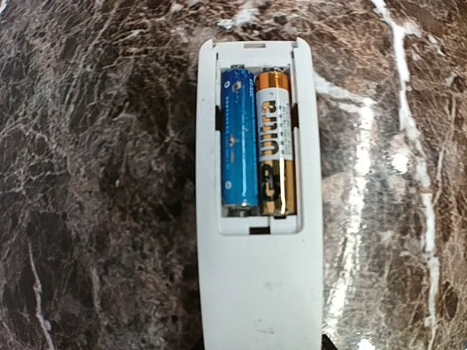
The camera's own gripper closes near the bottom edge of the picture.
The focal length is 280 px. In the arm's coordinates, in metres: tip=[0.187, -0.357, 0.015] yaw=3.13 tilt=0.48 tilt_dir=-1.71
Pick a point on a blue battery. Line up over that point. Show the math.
Blue battery: at (240, 134)
Where the gripper would land: (264, 349)
Gap right in the picture ≈ -0.007 m
Gap up in the picture ≈ 0.071 m
Picture right, in the arm's axes = (cos(yaw), sin(yaw)) = (cos(3.13), sin(3.13)) = (-1.000, 0.012)
Picture up, in the arm's axes = (-sin(yaw), cos(yaw)) = (-0.012, -1.000)
Move = gap right × picture right + gap up × picture up = -0.007 × (-1.000, 0.012) + 0.071 × (-0.012, -1.000) = (0.006, -0.071) m
Target = tip + move = (0.187, -0.357) + (0.006, -0.071) = (0.193, -0.428) m
Distance to move = √(0.006² + (-0.071)²) = 0.071 m
Lined up to begin with (within 0.02 m)? 0.071 ≥ 0.02, so no
